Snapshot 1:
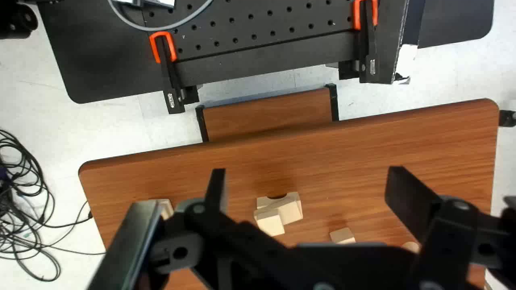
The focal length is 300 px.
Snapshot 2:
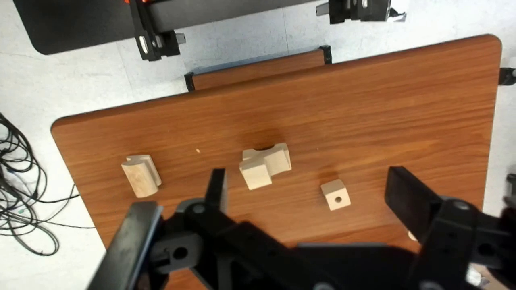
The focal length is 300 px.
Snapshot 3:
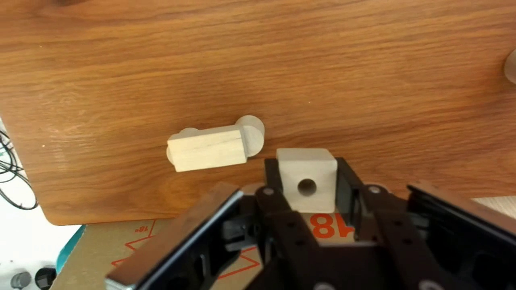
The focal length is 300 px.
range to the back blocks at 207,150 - 9 inches
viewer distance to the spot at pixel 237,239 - 5 inches
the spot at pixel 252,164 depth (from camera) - 11 inches
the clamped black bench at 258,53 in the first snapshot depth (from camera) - 16 inches
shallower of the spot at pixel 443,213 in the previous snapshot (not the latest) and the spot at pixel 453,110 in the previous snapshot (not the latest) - The spot at pixel 443,213 in the previous snapshot (not the latest)
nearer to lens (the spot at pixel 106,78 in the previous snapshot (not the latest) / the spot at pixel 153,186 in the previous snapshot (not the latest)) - The spot at pixel 153,186 in the previous snapshot (not the latest)
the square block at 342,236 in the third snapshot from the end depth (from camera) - 18 inches
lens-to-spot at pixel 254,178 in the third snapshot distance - 11 inches
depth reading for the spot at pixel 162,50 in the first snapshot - 16 inches
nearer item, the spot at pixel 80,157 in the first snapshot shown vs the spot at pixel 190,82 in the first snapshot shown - The spot at pixel 190,82 in the first snapshot shown
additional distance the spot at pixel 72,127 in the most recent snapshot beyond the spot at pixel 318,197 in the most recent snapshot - 5 inches
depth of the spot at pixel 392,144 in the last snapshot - 11 inches
